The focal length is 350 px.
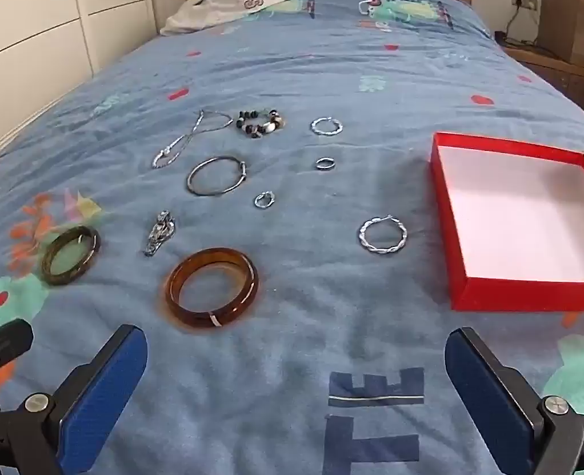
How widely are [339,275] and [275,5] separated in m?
1.431

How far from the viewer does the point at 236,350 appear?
0.751 ft

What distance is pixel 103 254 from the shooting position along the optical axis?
31.1cm

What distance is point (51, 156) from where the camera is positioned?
48.9 centimetres

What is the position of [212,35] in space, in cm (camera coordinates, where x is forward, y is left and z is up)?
(108.0, 28.5, 71.1)

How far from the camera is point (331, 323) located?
0.239m

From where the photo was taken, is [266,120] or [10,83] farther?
[10,83]

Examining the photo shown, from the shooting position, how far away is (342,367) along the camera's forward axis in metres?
0.215

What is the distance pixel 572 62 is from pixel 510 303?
1766 mm

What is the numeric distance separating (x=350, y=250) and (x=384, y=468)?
6.65 inches

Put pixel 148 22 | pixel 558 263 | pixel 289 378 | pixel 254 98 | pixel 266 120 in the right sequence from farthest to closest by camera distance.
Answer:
pixel 148 22, pixel 254 98, pixel 266 120, pixel 558 263, pixel 289 378

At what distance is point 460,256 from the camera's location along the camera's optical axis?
22.5 centimetres

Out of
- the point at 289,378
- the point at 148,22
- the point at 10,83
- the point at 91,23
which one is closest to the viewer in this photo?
the point at 289,378

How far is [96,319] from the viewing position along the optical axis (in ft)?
0.832

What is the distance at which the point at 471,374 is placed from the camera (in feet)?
0.271

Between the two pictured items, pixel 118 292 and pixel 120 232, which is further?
pixel 120 232

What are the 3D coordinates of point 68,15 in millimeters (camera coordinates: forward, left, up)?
(1075, 978, 952)

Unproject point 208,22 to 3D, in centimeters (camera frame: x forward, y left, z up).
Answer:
(124.9, 35.2, 89.6)

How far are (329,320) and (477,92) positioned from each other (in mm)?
553

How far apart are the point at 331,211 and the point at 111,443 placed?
262 millimetres

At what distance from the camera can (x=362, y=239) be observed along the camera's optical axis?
28.7 centimetres

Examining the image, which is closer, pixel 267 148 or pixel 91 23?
pixel 267 148

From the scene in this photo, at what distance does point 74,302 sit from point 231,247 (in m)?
0.154
